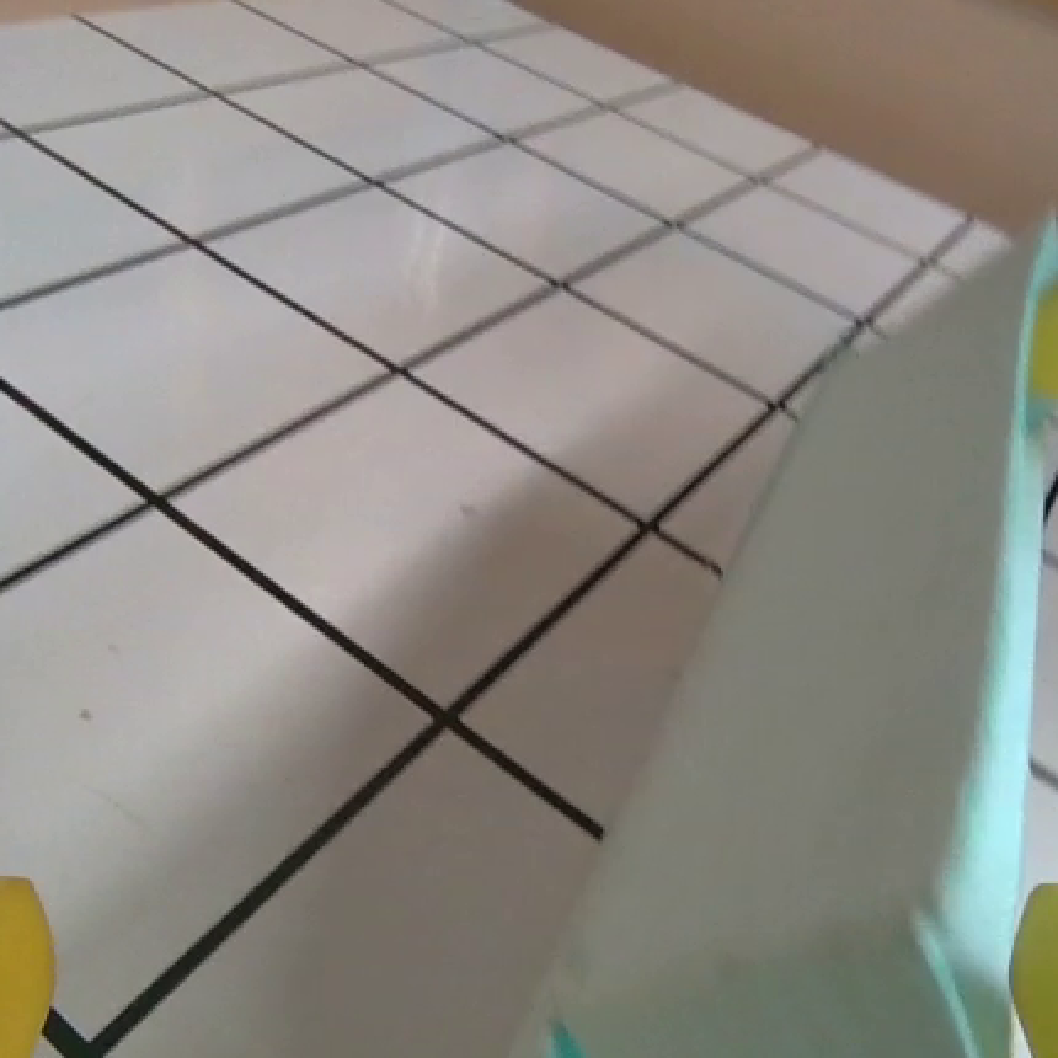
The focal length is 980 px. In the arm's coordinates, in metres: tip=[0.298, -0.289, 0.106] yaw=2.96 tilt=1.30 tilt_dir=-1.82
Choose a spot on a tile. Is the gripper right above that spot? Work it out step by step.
Tile: at (350, 1024)
Spot straight below the gripper: below the image
Offset right in the image ≈ -0.011 m
Offset up in the image ≈ 0.029 m
Image right, in the arm's axes = (cos(yaw), sin(yaw)) = (cos(2.96), sin(2.96)) = (-0.984, 0.181)
Image up, in the arm's axes = (-sin(yaw), cos(yaw)) = (-0.181, -0.984)
Move = offset right · image right + offset up · image up = -0.011 · (-0.984, 0.181) + 0.029 · (-0.181, -0.984) = (0.006, -0.031) m
New position = tip + move = (0.298, -0.289) + (0.006, -0.031) = (0.304, -0.320) m
Distance to move = √(0.006² + (-0.031)²) = 0.032 m
Lined up (within 0.02 m)? 0.032 ≥ 0.02, so no
